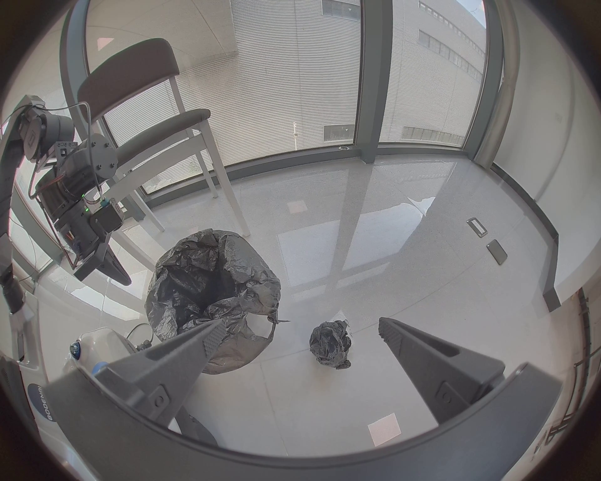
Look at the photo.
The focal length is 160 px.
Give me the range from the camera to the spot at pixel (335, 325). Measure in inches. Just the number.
11.0
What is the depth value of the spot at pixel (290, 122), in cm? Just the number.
78.9
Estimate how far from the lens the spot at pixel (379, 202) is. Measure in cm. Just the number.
69.9
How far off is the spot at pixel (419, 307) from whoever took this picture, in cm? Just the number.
40.4
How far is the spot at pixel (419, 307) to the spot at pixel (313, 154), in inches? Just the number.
36.1
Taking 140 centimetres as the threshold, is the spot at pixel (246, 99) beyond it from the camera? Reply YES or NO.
NO
